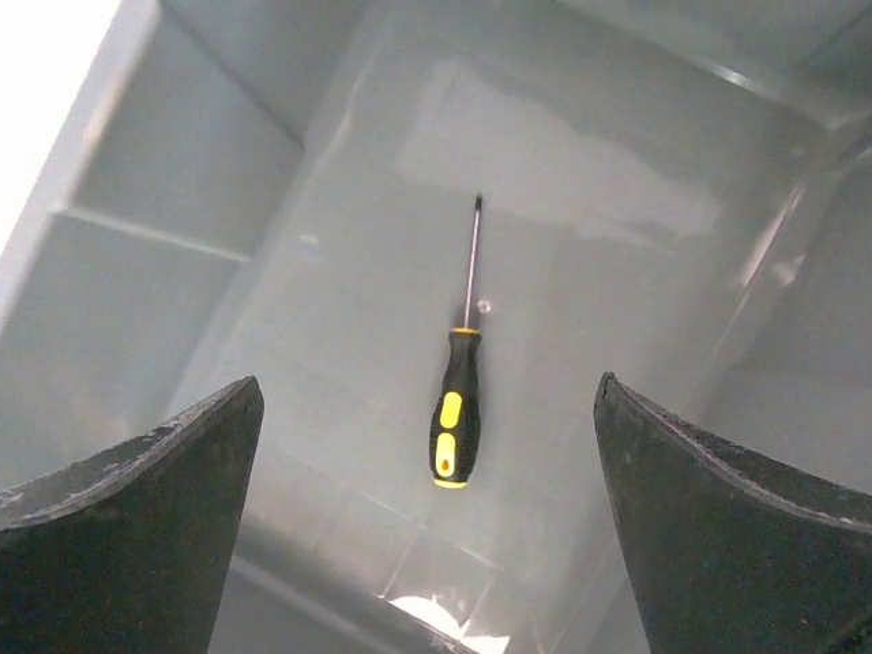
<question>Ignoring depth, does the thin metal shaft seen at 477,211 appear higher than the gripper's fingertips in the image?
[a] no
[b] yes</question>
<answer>b</answer>
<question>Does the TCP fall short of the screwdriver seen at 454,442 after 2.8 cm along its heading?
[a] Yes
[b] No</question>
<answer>a</answer>
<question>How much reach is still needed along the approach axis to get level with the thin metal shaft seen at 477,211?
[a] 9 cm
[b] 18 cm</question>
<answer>b</answer>
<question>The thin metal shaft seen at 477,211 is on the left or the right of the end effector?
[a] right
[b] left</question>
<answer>a</answer>
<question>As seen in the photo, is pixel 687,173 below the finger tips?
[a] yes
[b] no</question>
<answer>b</answer>
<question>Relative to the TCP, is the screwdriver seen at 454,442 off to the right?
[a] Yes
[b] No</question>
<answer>a</answer>
